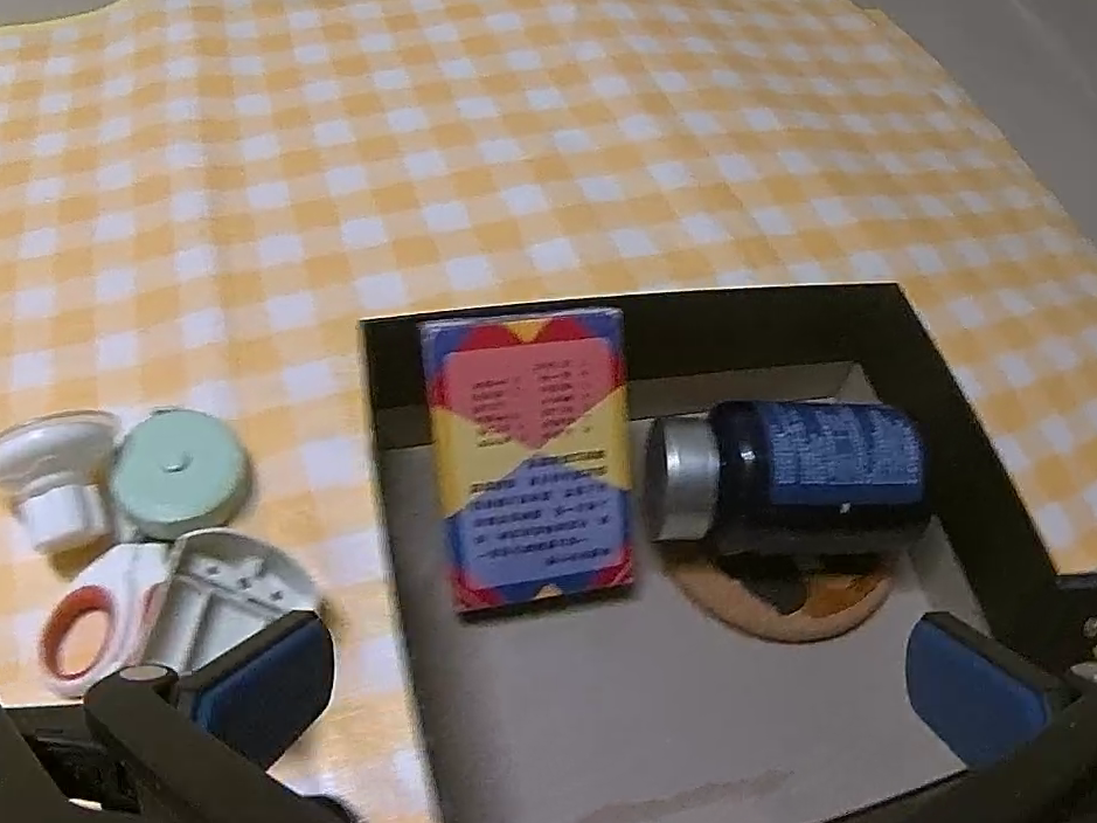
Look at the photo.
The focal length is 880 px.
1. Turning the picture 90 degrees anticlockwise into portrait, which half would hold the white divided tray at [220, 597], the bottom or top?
bottom
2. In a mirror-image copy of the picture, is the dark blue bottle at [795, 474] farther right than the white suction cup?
no
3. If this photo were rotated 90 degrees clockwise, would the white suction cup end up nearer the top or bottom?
top
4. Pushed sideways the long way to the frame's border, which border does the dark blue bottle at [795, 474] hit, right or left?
left
